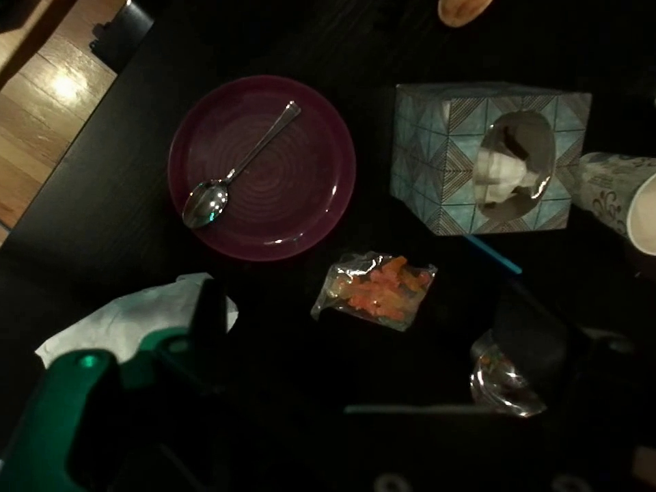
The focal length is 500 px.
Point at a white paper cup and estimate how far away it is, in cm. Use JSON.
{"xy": [638, 190], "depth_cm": 43.9}
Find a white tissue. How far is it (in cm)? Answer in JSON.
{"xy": [152, 309], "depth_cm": 55.1}
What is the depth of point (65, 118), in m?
1.178
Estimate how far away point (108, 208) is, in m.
0.515
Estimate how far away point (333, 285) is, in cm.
55.6
